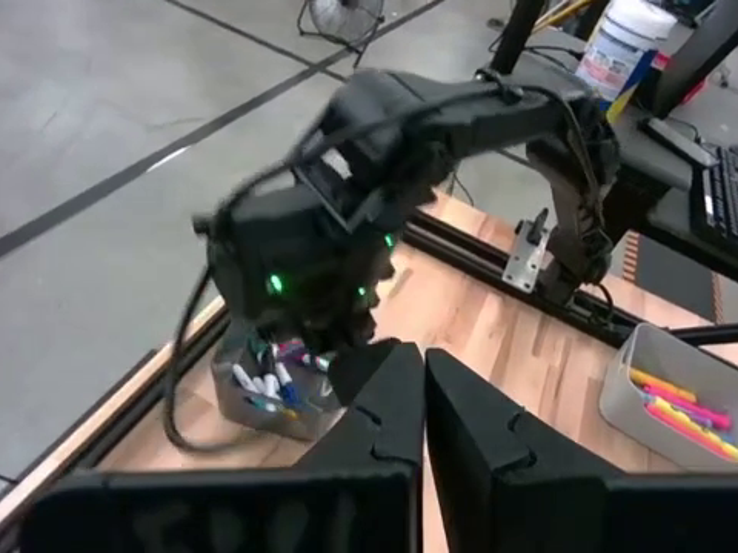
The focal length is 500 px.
- Guess how far point <60, 151> is from the lens.
- The camera is 2.04 meters from point <60, 151>.
- Does point <263, 142> appear deeper in the image than point <478, 51>? Write 1 for yes and 0 for no.
- 0
- the depth at point <134, 125>?
- Close to 2.26 meters.
- I want to know how far point <515, 191> is from the camera.
- 2.64 meters or so.
- What is the depth value of point <148, 197>?
- Maybe 1.97 meters.
- Compute the depth of point <74, 228> in camera coordinates.
- The camera is 1.77 meters from point <74, 228>.
